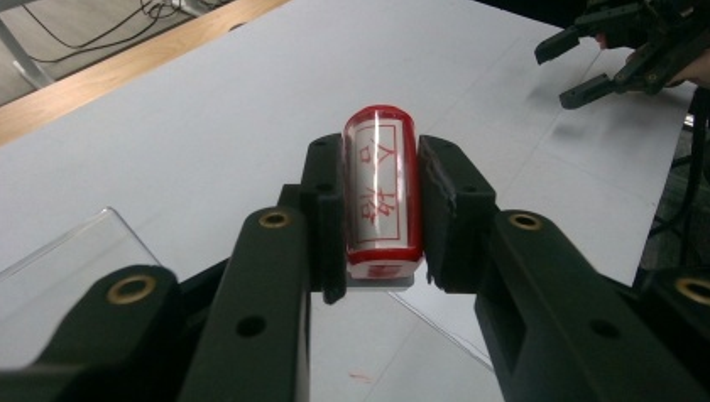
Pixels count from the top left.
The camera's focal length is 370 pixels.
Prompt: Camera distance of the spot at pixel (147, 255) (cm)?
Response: roughly 27.1 cm

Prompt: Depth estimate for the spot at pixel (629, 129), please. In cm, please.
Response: roughly 37.1 cm

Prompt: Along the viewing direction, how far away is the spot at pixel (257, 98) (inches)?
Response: roughly 15.2 in

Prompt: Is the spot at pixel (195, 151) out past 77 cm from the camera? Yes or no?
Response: no

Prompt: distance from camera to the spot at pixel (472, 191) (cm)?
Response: roughly 8.4 cm

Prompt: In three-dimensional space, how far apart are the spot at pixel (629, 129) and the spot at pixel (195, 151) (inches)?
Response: roughly 17.0 in

